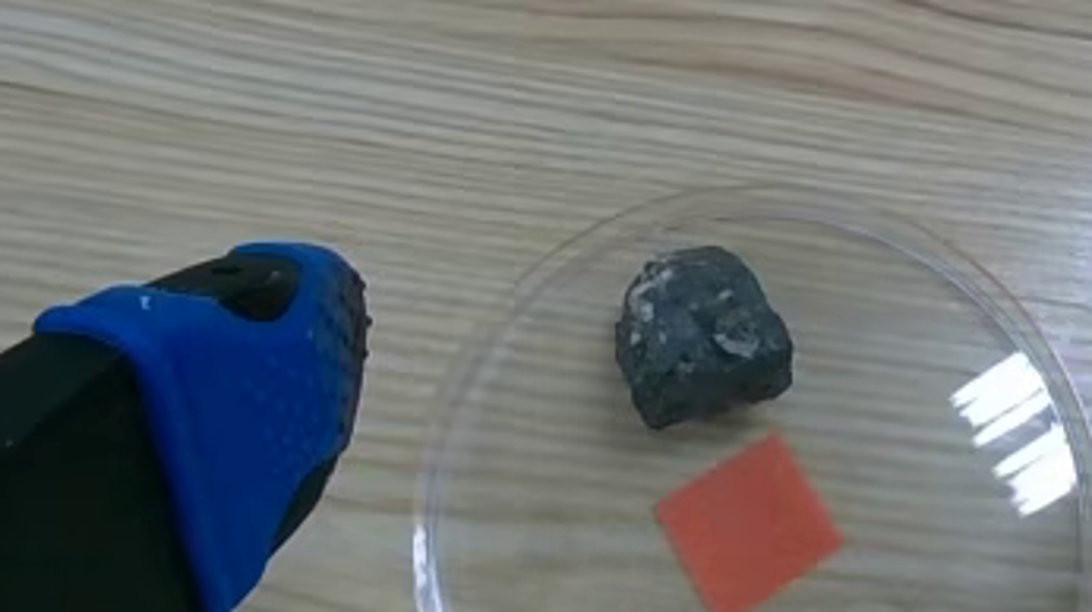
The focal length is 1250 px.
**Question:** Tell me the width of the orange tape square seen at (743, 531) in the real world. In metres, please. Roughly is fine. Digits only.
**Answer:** 0.02

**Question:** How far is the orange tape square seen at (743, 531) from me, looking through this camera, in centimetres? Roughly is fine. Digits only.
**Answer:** 17

